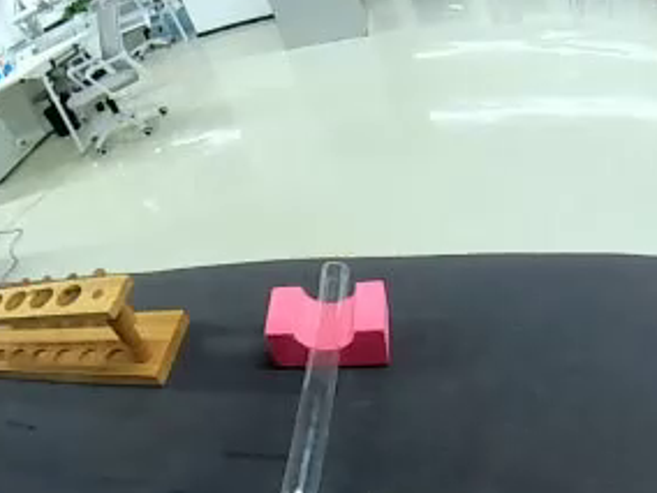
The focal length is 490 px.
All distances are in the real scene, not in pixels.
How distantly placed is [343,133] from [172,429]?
2.189 metres

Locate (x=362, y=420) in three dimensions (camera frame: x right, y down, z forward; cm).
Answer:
(2.4, 10.6, 29.1)

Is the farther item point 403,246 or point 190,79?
point 190,79

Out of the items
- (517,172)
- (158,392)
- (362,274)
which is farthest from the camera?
(517,172)

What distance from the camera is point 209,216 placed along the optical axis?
79.55 inches

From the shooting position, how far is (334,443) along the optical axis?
28.2 cm

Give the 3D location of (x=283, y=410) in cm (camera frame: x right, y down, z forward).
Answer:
(-2.8, 10.7, 30.6)

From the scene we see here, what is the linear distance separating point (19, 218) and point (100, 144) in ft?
2.398

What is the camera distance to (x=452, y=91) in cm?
254.5

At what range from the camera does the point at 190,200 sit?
2164 mm

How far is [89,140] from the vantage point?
10.379 ft

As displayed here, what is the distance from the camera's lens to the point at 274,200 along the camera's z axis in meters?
2.020

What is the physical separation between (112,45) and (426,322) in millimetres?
3213

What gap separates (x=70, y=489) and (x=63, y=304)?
0.137 meters

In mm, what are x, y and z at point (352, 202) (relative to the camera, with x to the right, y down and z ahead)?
(98, -171, 1907)

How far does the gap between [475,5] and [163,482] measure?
4.309 m

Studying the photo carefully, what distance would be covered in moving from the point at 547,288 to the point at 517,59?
293.1 cm

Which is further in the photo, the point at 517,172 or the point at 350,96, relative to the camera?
the point at 350,96

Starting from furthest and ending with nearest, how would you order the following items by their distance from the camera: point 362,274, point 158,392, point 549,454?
point 362,274
point 158,392
point 549,454

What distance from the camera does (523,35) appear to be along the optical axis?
121.35 inches

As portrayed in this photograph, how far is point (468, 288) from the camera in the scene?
36.4 centimetres

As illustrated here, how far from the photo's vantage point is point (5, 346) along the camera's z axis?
15.45 inches

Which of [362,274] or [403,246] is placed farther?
[403,246]
